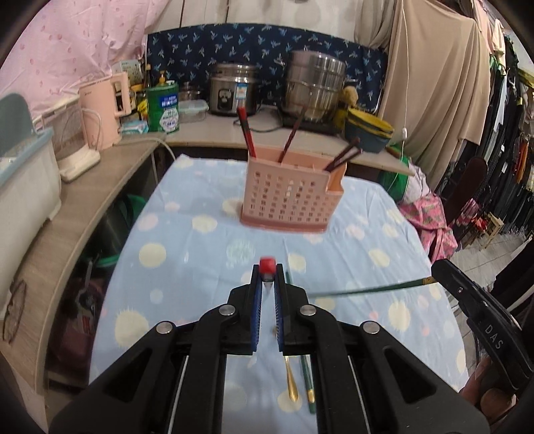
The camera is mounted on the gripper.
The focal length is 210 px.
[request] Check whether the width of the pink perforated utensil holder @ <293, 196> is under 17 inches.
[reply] yes
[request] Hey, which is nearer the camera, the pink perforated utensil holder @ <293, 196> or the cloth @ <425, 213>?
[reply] the pink perforated utensil holder
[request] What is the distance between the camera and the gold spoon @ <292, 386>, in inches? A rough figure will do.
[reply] 8 inches
